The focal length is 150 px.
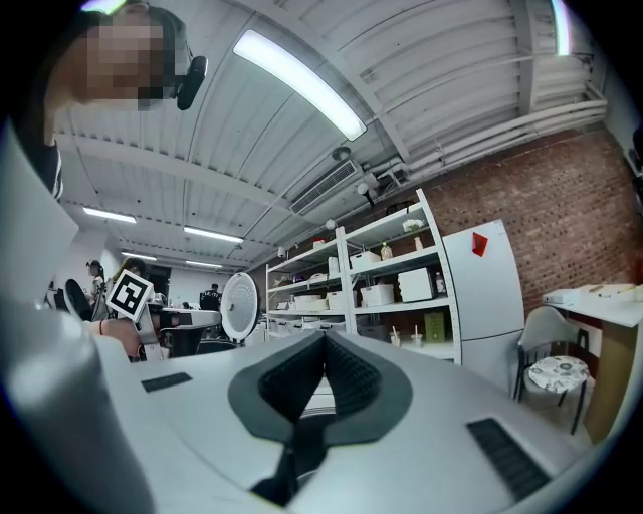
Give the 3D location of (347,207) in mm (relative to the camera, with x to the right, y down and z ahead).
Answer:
(314, -785, 2283)

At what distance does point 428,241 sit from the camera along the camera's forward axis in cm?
160.2

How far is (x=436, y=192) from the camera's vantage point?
157.6 centimetres

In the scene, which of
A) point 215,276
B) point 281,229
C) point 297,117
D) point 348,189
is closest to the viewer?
point 297,117

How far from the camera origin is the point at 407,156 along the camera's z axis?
1.496m

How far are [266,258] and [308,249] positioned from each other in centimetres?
185.8

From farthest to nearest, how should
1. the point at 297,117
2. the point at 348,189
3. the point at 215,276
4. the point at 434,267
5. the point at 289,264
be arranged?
the point at 215,276
the point at 289,264
the point at 348,189
the point at 434,267
the point at 297,117

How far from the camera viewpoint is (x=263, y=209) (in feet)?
8.456

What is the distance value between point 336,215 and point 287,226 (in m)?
1.312

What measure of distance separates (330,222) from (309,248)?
1.165 m

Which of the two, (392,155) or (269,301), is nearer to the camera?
(392,155)

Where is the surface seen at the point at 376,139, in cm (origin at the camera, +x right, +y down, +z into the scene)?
(57.7, -139.2, 146.3)

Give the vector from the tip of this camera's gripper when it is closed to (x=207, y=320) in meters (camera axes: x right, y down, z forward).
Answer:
(-0.188, 0.050, 0.092)

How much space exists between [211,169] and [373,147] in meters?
2.101

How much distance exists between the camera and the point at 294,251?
335.8cm

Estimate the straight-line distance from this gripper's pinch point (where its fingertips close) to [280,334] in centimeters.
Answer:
241.5

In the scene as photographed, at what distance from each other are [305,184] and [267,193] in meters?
0.611

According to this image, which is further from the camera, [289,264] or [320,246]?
[289,264]

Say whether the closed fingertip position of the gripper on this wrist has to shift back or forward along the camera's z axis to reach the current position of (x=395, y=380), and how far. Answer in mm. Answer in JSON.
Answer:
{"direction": "back", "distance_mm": 46}

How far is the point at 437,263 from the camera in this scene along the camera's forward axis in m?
1.455

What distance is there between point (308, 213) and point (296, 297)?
1.316 meters

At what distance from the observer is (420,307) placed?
3.458 feet

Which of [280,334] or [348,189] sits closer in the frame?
[348,189]

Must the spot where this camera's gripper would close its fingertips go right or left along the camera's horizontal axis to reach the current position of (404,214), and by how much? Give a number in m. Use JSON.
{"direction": "right", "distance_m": 0.701}

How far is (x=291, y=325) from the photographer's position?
1955 mm

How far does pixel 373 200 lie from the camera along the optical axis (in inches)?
81.04

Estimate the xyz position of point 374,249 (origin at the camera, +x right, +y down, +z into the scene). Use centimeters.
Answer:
(65.8, -11.3, 205.6)
